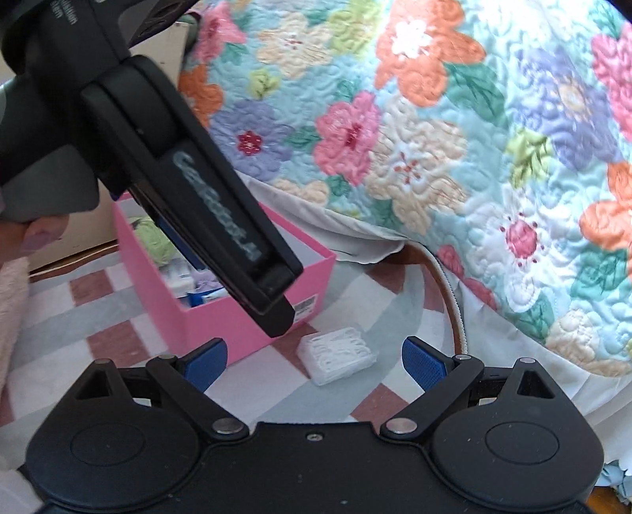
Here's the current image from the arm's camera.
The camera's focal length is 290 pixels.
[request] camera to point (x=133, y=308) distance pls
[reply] 35 cm.
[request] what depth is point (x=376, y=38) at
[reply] 36 cm.
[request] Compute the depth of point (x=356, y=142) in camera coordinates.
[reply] 41 cm.
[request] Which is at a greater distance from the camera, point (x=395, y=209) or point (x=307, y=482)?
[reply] Point (x=395, y=209).
